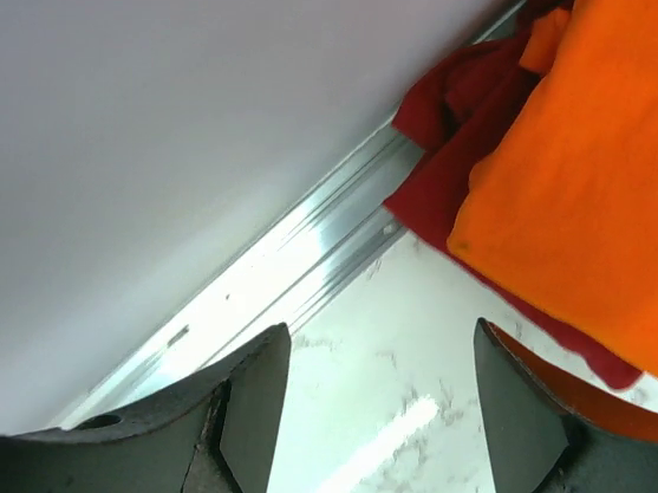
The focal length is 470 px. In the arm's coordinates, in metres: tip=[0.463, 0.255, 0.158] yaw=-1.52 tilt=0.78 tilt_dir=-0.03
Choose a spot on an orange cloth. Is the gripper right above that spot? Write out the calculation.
Orange cloth: pixel (618, 227)
Spot straight below the gripper: (365, 284)
Error right in the image: about 0.118 m
Error up in the image: about 0.034 m
Image right, in the arm's axes = (cos(yaw), sin(yaw)) = (cos(-1.52), sin(-1.52)) = (0.051, -0.999)
Image up, in the arm's axes = (-sin(yaw), cos(yaw)) = (0.999, 0.051)
Move = error right * image right + error up * image up = 0.118 * (0.051, -0.999) + 0.034 * (0.999, 0.051) = (0.040, -0.116) m
Target = tip + move = (0.463, 0.255) + (0.040, -0.116) = (0.503, 0.139) m
Distance to move = sqrt(0.040^2 + (-0.116)^2) = 0.123 m
Lined up (within 0.02 m)? 0.123 >= 0.02, so no
